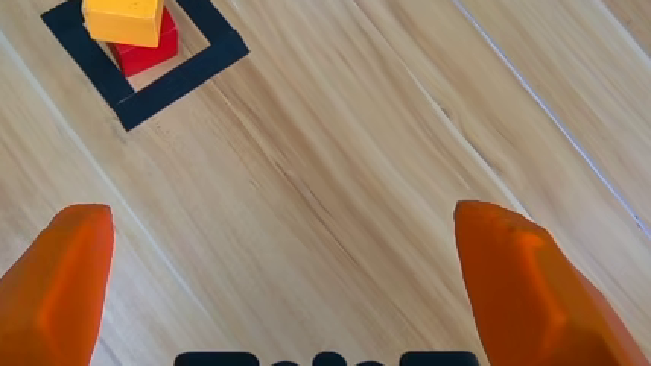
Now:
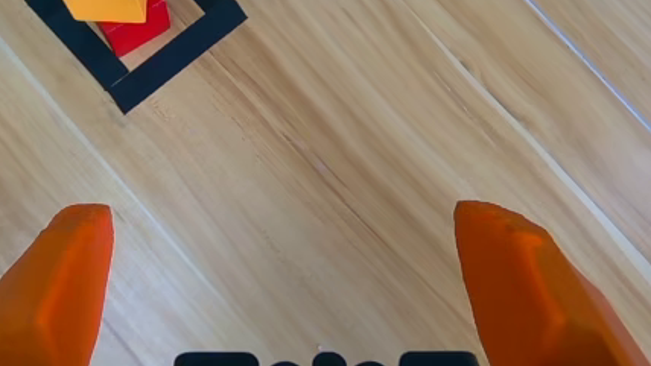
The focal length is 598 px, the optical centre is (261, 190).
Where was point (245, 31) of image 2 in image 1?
[247, 64]
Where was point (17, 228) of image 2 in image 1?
[14, 232]
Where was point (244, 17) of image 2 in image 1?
[246, 51]
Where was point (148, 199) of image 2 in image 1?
[143, 213]
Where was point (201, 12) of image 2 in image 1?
[207, 43]
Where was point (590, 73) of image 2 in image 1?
[557, 129]
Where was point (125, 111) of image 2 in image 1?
[128, 129]
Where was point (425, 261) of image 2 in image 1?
[399, 291]
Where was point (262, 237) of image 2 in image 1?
[249, 257]
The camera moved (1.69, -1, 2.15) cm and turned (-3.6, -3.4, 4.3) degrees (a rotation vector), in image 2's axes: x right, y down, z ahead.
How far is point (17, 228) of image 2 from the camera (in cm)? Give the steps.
Match in image 1: (14, 232)
Lens distortion: small
Without the rotation = (14, 232) rotated by (3.6, 3.4, -4.3) degrees = (58, 210)
Disparity in x = 58 − 17 = 41 px
Pixels from centre = 58 − 261 = -203 px
Depth = (focal length × move right − pixels from centre × move ahead) ÷ disparity = (598 × 1.69 − (-203) × 2.15) ÷ 41 = (1010.62 − (-436.45)) ÷ 41 = 1447.07 ÷ 41 = 35.3 cm
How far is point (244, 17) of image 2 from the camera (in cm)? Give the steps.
Match in image 1: (246, 51)
Lens distortion: small
Without the rotation = (246, 51) rotated by (3.6, 3.4, -4.3) degrees = (270, 11)
Disparity in x = 270 − 244 = 26 px
Pixels from centre = 270 − 261 = 9 px
Depth = (focal length × move right − pixels from centre × move ahead) ÷ disparity = (598 × 1.69 − 9 × 2.15) ÷ 26 = (1010.62 − 19.35) ÷ 26 = 991.27 ÷ 26 = 38.1 cm
